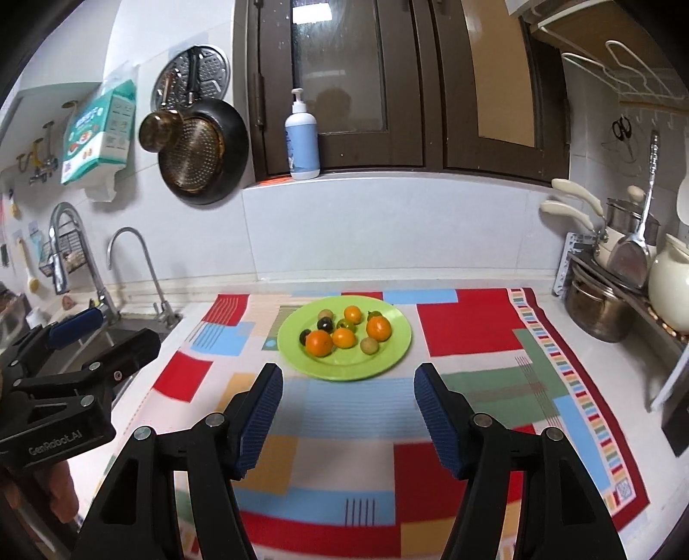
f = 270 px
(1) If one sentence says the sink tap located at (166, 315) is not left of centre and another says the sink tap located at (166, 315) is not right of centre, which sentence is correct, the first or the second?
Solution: The second.
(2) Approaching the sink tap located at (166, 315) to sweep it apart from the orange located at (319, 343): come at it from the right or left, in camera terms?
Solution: Right.
